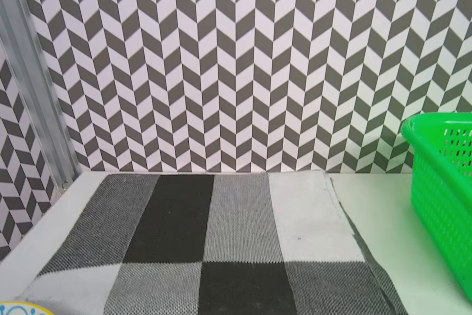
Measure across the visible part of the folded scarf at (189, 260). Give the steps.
True size ≈ 33.4 cm
Edge pixels: (50, 260), (376, 261)
Size in the image = √((376 - 50)² + (261 - 260)²) = 326 px
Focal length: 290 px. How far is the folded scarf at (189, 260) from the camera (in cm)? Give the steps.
Distance from the camera = focal length × true size / size in the image = 290 × 33.4 / 326 = 29.7 cm
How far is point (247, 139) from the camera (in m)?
0.48
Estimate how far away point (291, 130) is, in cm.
46.5
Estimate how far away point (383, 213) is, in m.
0.36
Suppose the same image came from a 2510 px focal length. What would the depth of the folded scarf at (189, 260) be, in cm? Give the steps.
Distance from the camera = focal length × true size / size in the image = 2510 × 33.4 / 326 = 257.2 cm
